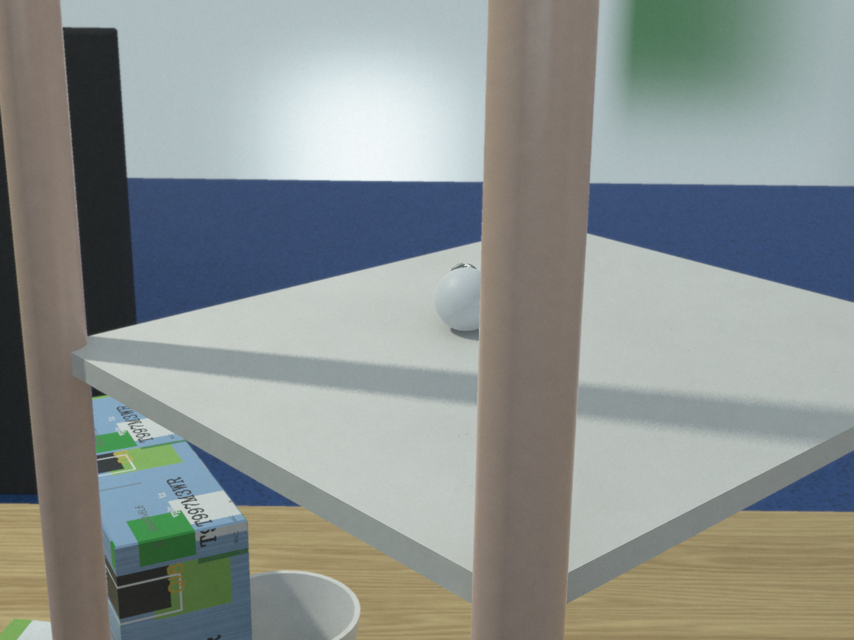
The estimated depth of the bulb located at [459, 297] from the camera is 43.0 centimeters.
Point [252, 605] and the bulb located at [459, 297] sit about 35.7 centimeters from each other.
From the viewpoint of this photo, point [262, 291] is 359.8 centimeters away.
